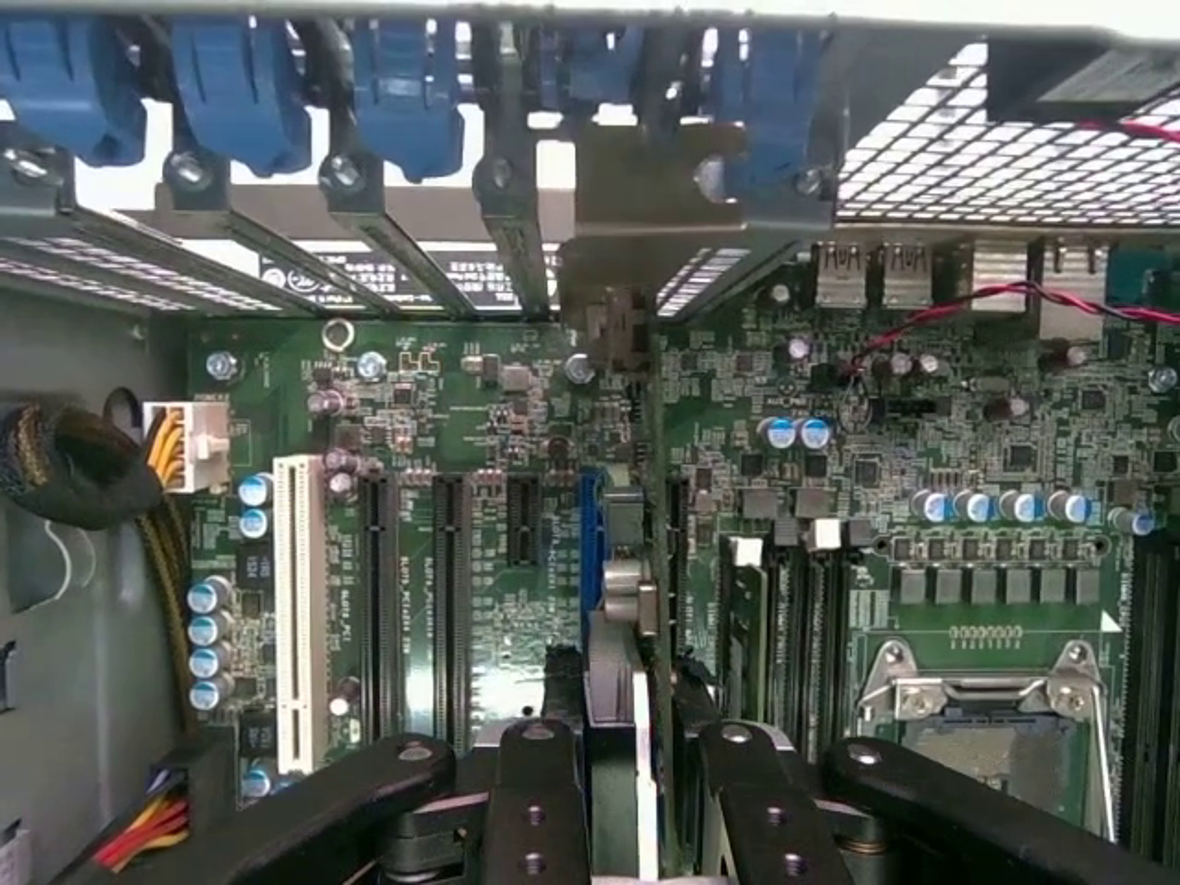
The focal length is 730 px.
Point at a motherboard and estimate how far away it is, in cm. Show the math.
Position in the image: (898, 539)
Opposite edges: (196, 520), (1133, 558)
Size in pixels = √((1133 − 196)² + (558 − 520)²) = 938 px
Physical size ≈ 27.4 cm
Depth = focal length × physical size ÷ size in pixels = 730 × 27.4 ÷ 938 = 21.3 cm
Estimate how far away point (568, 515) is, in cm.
20.7
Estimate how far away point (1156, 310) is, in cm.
20.8
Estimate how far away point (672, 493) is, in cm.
19.7
